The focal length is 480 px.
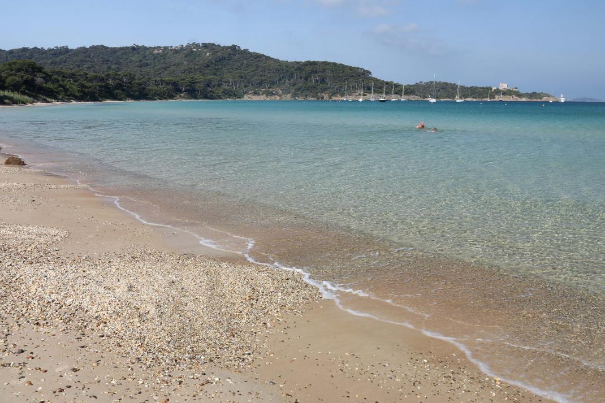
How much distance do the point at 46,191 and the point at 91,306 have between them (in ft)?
33.3

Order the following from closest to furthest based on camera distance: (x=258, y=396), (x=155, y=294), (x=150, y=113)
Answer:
1. (x=258, y=396)
2. (x=155, y=294)
3. (x=150, y=113)

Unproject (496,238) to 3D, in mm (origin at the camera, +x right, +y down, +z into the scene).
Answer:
(4459, 846, 11021)

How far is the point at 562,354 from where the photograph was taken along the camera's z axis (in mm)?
6138

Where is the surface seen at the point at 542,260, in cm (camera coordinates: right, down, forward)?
(482, 118, 965)

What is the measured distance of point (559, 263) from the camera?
9.48 m

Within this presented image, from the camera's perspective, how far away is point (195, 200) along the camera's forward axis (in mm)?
14798

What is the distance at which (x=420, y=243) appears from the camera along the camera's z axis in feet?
34.7

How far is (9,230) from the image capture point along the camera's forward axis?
10.2 m

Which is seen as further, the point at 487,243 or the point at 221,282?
the point at 487,243

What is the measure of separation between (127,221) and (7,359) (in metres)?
7.06

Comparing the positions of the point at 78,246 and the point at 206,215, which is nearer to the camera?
the point at 78,246

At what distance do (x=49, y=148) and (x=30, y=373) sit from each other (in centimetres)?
2679

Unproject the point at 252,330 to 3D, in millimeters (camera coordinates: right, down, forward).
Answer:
(-663, 1705, 6273)

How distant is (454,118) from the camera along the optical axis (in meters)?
73.2

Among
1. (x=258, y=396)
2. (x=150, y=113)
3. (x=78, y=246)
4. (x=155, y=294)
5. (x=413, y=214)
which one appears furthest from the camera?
(x=150, y=113)

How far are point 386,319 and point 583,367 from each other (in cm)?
247

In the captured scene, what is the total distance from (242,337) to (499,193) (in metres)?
12.3

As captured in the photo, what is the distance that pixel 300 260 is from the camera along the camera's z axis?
943cm

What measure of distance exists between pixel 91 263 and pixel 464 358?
6436 millimetres

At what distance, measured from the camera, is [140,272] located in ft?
26.7

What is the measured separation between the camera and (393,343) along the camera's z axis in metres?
6.23

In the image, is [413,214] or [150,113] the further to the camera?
[150,113]
